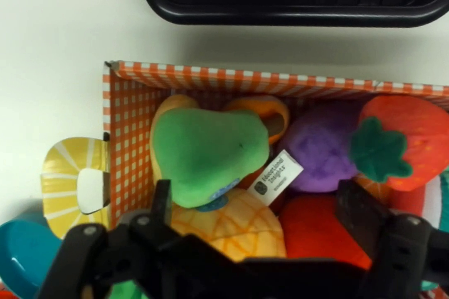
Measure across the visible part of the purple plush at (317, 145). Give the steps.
Physical size ≈ 6.8 cm
Endpoints: (314, 192), (321, 104)
Size in pixels = √((321 − 314)² + (192 − 104)²) = 88 px
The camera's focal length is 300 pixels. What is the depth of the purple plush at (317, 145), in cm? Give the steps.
Distance from the camera = focal length × physical size ÷ size in pixels = 300 × 6.8 ÷ 88 = 23.2 cm
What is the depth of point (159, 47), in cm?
28.5
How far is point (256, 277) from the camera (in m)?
0.08
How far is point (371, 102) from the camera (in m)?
0.18
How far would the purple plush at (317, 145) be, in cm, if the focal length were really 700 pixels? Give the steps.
Distance from the camera = focal length × physical size ÷ size in pixels = 700 × 6.8 ÷ 88 = 54.1 cm
